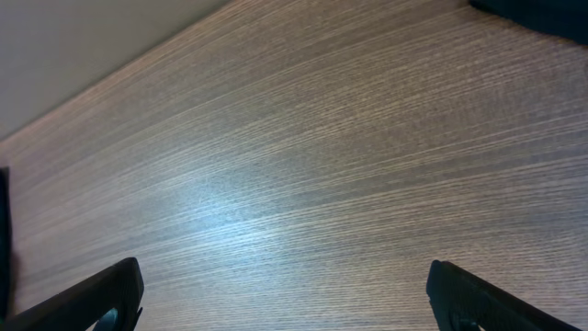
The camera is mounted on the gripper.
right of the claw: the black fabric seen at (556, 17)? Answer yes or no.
yes
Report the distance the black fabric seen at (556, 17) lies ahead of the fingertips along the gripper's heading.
148 millimeters
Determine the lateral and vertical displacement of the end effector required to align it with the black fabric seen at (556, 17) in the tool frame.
175 millimeters right; 78 millimeters up
